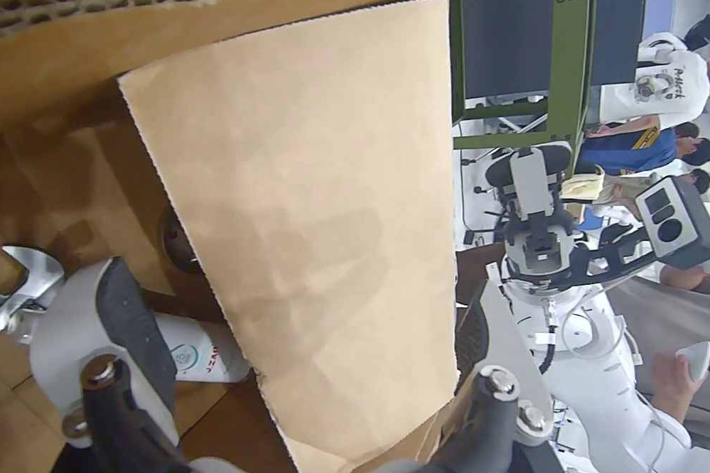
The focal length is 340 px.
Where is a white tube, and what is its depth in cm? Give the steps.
Location: (199, 362)
Endpoints: (195, 382), (206, 322)
Size in pixels = √((206 - 195)² + (382 - 322)²) = 61 px
True size ≈ 3.8 cm
Depth = focal length · true size / size in pixels = 340 · 3.8 / 61 = 21.2 cm
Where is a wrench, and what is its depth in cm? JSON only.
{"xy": [13, 299], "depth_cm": 15.3}
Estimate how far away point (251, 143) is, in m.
0.12
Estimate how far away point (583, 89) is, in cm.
59.8
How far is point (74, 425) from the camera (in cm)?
7.2
